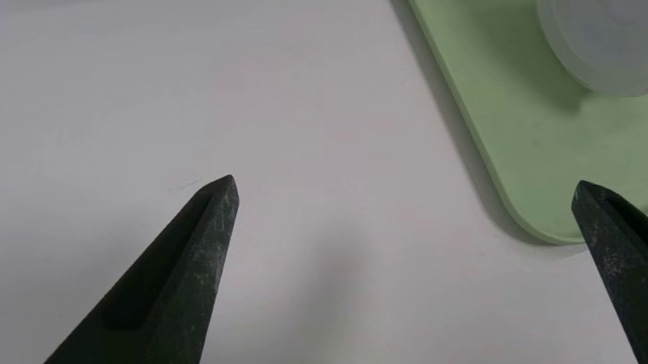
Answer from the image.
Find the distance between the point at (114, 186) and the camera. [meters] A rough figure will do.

approx. 0.24 m

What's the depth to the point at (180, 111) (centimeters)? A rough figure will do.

approx. 25 cm

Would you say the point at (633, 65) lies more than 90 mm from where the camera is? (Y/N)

Y

